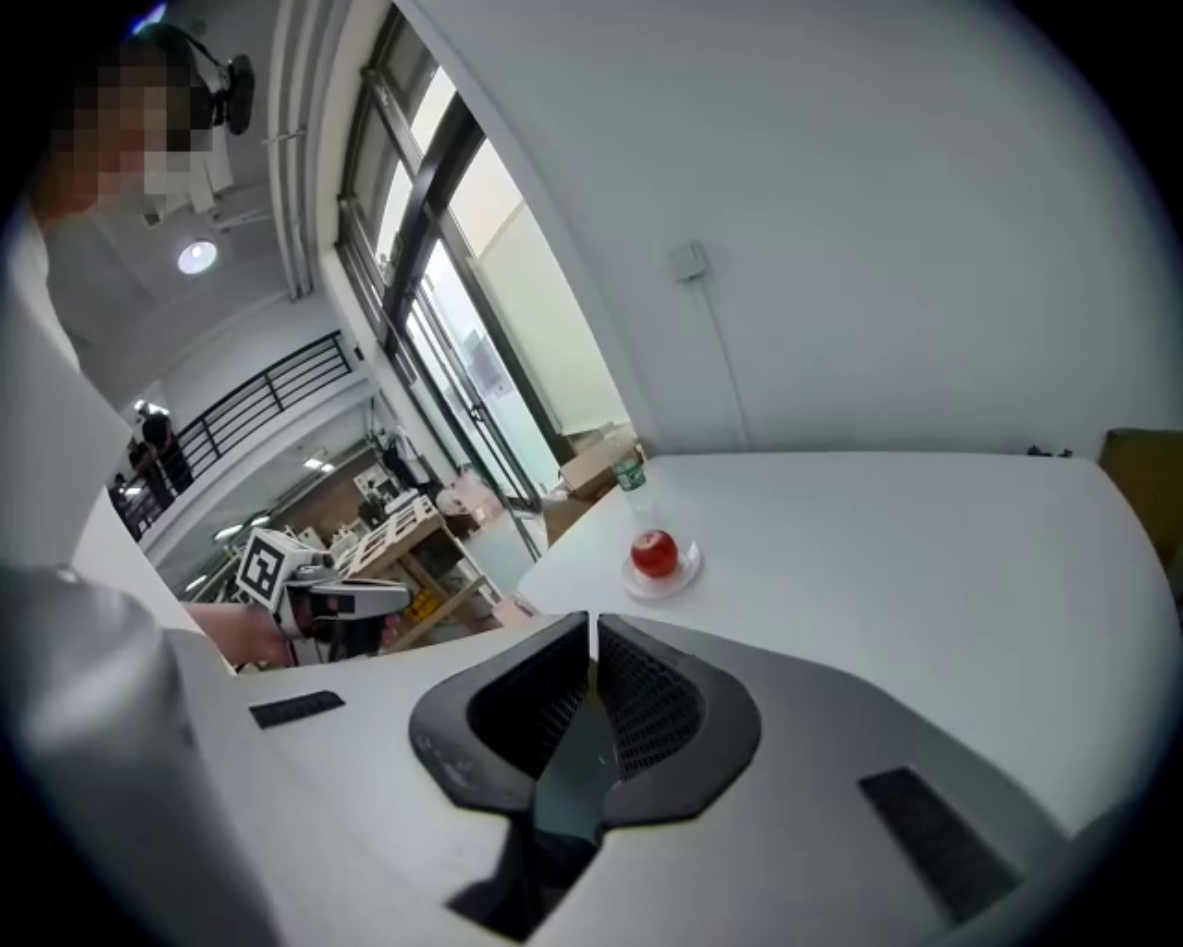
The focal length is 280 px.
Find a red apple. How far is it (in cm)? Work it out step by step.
Pixel: (655, 550)
Edges: (654, 531), (654, 578)
Size in pixels = 578 - 531 = 47 px
Physical size: about 7.4 cm
Depth = focal length * physical size / size in pixels = 280 * 7.4 / 47 = 44.1 cm
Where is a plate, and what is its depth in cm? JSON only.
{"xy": [638, 587], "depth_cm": 42.9}
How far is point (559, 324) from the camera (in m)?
1.202
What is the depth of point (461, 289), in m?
1.428
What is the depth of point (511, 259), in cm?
112.9
